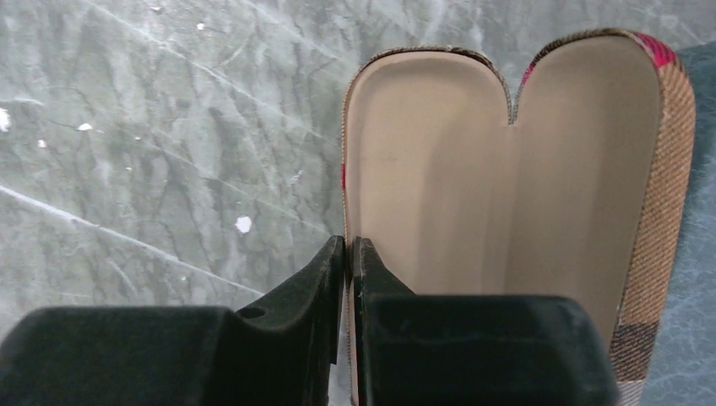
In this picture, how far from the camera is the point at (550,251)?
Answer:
119 mm.
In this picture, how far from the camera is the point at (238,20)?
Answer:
132 mm.
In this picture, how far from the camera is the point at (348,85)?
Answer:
140 mm.
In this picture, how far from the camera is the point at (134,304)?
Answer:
158 mm.
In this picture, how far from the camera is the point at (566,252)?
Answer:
112 mm.
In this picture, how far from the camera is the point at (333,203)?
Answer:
153 mm.
